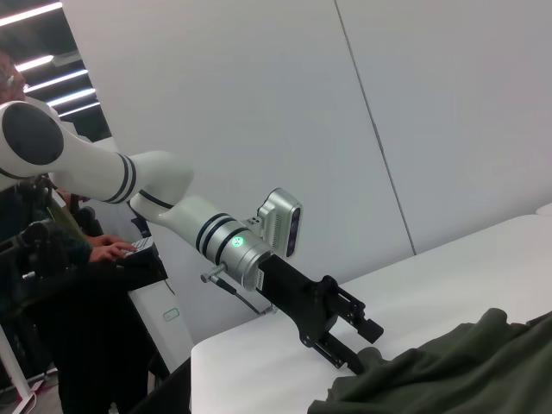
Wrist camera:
Q1. Could you estimate how far pixel (419, 161) is from the camera?
A1. About 876 mm

Q2. distance from camera to pixel (377, 307)?
A2. About 688 mm

Q3. What's the straight distance from pixel (471, 282) over to pixel (404, 400)?
A3. About 285 mm

Q4. the depth at pixel (404, 400)?
A4. About 420 mm

Q5. Which sits closer to the camera, pixel (471, 282) or pixel (44, 368), in this frame?
A5. Pixel (471, 282)

Q6. How far back from the lens is pixel (410, 195)?
A6. About 878 mm

